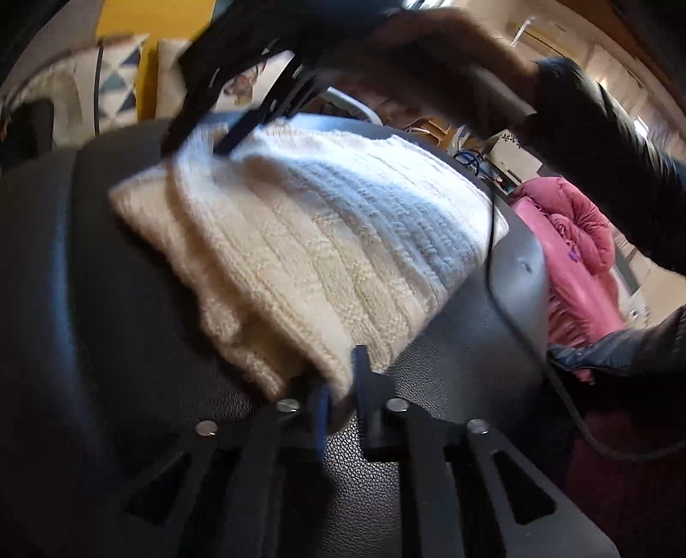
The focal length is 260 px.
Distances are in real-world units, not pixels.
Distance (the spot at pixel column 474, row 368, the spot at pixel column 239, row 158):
249 millimetres
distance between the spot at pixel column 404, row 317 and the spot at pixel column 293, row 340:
70 millimetres
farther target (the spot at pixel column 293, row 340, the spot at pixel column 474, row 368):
the spot at pixel column 474, row 368
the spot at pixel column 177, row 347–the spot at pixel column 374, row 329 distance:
104 millimetres
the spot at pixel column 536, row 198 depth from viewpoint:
1395 millimetres
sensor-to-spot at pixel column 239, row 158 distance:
184 millimetres
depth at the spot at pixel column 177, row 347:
109 millimetres
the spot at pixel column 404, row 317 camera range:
151 millimetres
